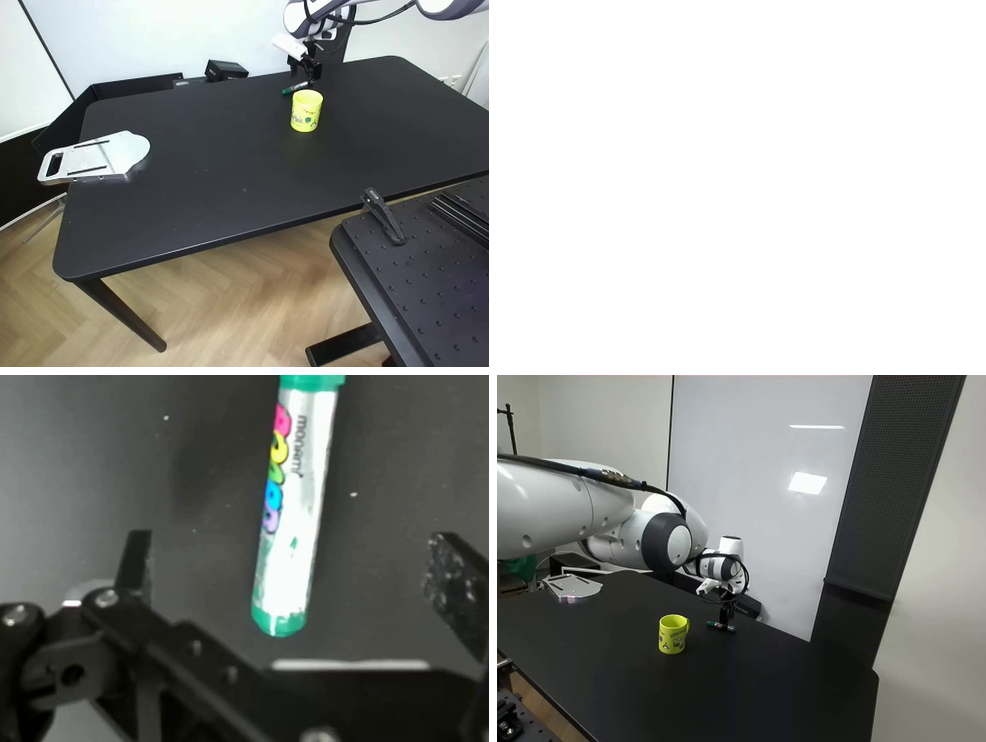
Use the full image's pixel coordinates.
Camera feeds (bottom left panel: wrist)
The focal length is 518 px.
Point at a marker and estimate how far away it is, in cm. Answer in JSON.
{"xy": [303, 452], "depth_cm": 15.2}
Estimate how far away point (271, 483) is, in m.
0.16
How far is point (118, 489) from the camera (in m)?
0.17
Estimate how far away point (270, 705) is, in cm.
7.6
